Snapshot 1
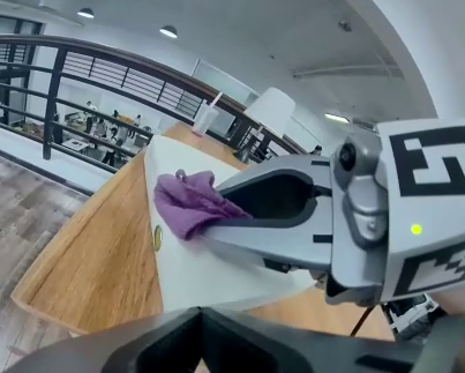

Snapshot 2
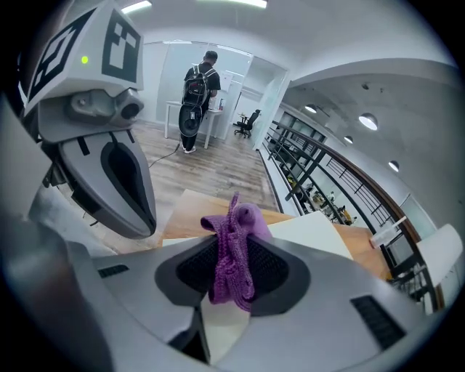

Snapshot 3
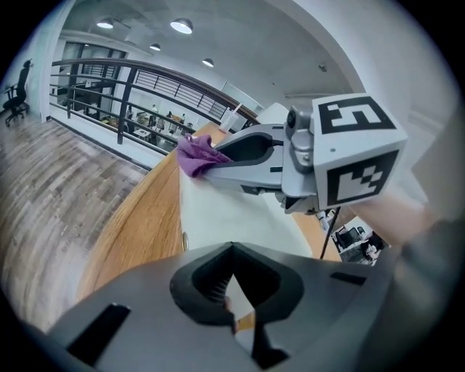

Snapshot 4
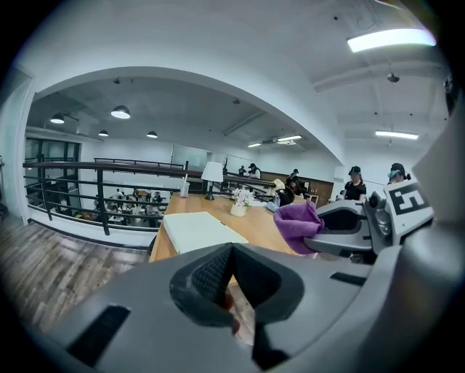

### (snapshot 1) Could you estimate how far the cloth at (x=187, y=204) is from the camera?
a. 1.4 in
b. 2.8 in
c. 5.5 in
c

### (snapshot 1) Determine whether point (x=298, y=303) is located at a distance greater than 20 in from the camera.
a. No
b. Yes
a

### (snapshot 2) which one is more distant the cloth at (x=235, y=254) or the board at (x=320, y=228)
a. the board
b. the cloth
a

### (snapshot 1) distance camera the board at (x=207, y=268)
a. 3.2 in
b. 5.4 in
b

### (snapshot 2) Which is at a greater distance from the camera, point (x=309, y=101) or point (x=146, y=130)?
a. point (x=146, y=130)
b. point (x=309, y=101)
b

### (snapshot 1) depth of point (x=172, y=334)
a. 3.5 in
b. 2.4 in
b

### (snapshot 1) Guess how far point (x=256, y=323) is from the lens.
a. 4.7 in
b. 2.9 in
b

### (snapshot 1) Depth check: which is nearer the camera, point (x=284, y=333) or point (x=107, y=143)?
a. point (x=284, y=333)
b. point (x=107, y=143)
a

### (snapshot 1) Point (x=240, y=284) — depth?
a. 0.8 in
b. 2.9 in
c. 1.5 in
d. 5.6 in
d

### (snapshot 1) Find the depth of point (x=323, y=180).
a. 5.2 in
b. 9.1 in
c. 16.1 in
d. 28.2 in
a

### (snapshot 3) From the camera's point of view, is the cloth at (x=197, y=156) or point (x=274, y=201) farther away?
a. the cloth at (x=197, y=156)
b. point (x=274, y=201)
b

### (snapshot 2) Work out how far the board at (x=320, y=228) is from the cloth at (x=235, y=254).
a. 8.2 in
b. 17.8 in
a

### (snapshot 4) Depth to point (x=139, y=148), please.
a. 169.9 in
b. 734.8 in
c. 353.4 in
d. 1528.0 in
a

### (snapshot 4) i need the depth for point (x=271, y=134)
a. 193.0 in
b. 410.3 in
a

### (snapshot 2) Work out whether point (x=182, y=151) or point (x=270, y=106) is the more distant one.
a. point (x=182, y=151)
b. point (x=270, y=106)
b

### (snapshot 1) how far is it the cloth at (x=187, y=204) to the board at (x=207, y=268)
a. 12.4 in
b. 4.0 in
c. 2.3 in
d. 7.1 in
c

